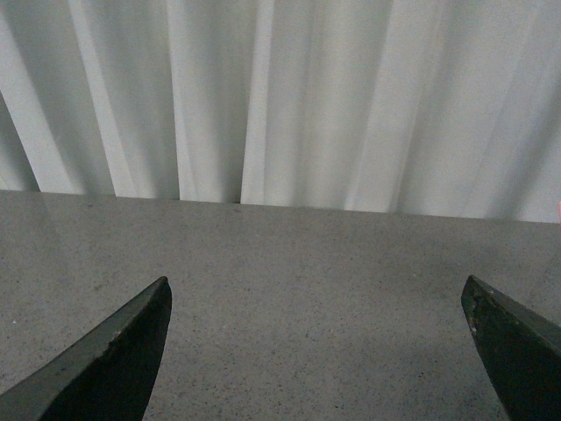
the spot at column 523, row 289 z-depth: 20 inches.
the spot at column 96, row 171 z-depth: 28 inches.
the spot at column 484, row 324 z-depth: 4 inches.
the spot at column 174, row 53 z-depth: 20 inches.
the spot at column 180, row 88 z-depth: 21 inches.
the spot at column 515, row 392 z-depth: 3 inches.
